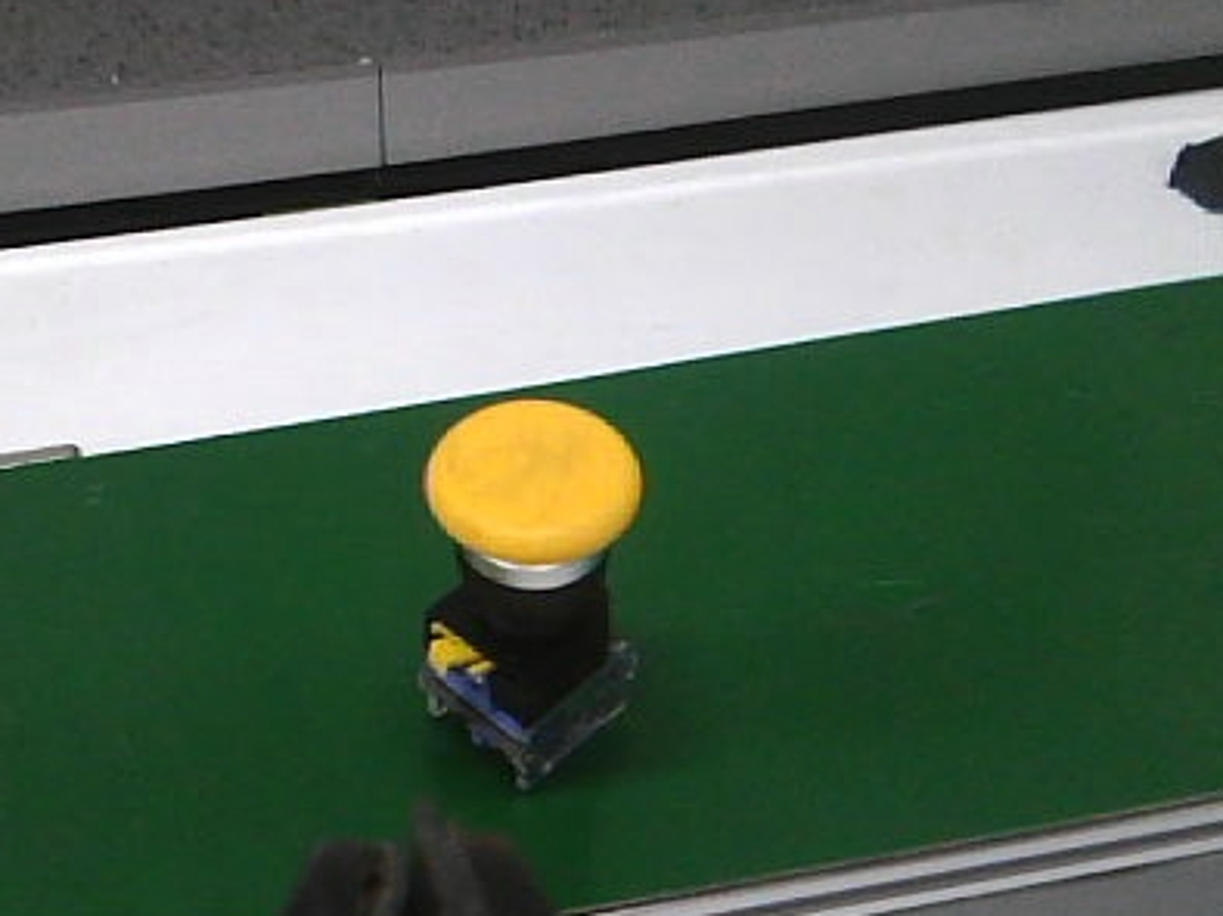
Exceeds 0.73in in width: the yellow button located at column 538, row 485?
(A) Yes
(B) No
=> A
Where along the depth axis is the yellow button located at column 538, row 485, counting from the camera?
(A) 10.3in
(B) 5.0in
=> A
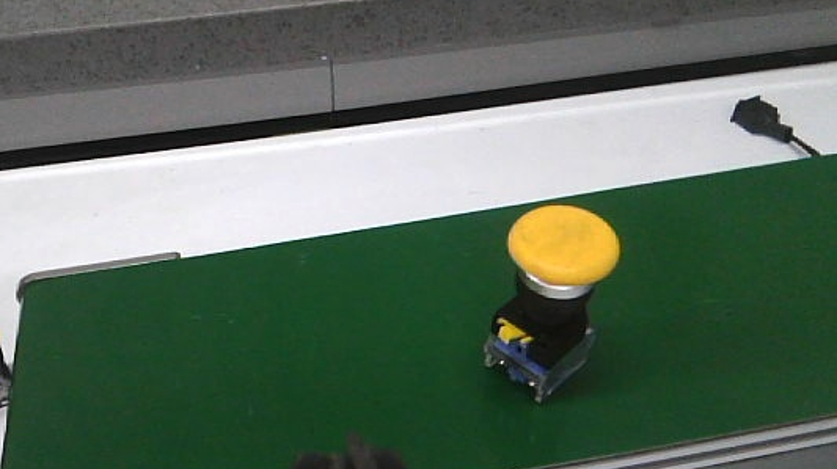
Where along the depth axis is the yellow button located at column 561, row 243, counting from the camera?
(A) 20.9in
(B) 5.5in
(C) 10.8in
(D) 2.8in
=> C
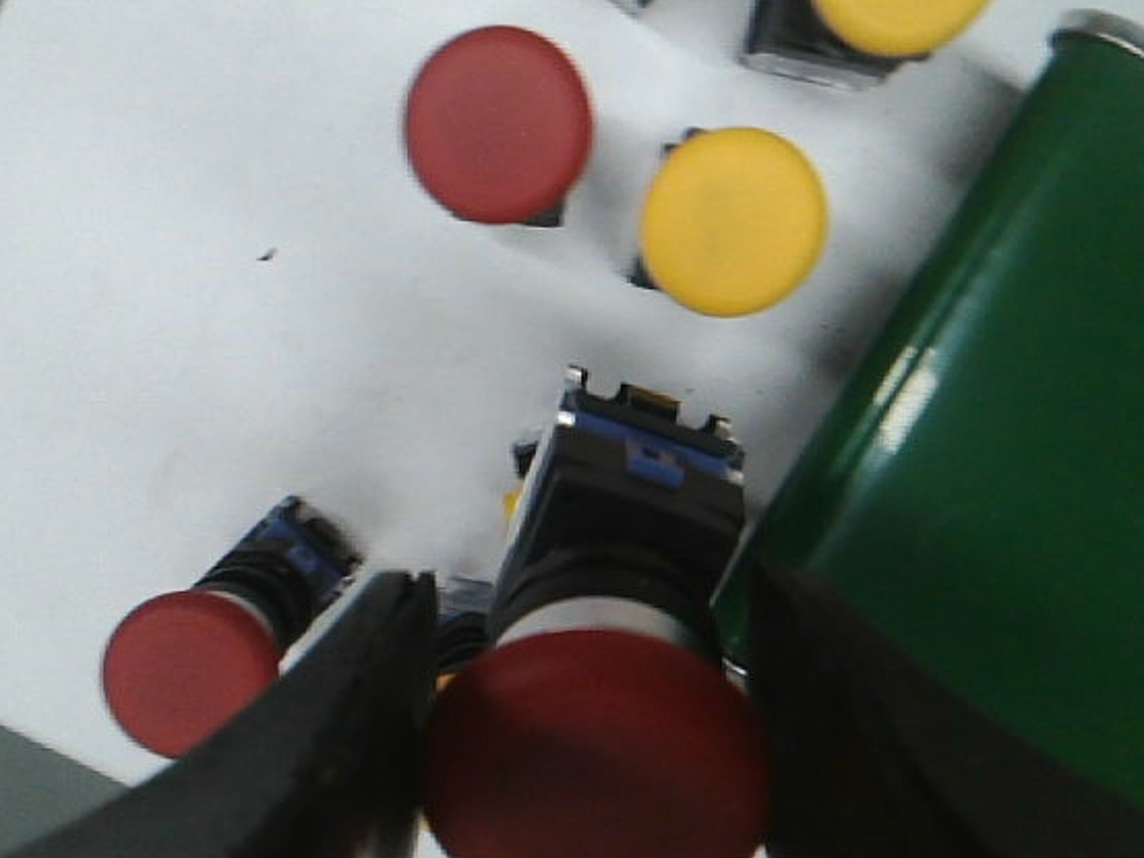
Where along the depth axis is the yellow button located at column 733, row 232, counting from the camera?
(A) 8.1in
(B) 5.0in
=> A
